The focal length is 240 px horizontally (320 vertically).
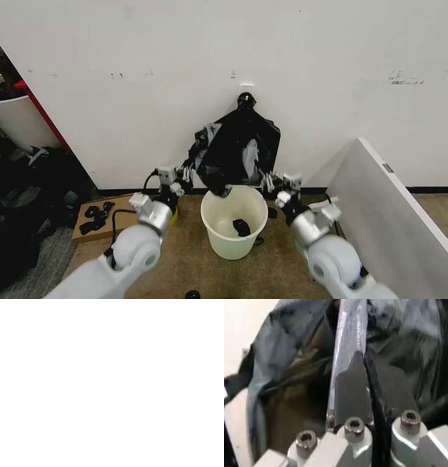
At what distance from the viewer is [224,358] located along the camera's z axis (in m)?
0.75

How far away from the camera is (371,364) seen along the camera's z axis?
0.415ft

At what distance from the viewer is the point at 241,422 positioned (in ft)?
2.66

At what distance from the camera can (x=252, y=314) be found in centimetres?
61.7

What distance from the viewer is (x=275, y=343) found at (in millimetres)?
255

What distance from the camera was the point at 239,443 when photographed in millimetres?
868

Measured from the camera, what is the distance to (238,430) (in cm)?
84.7
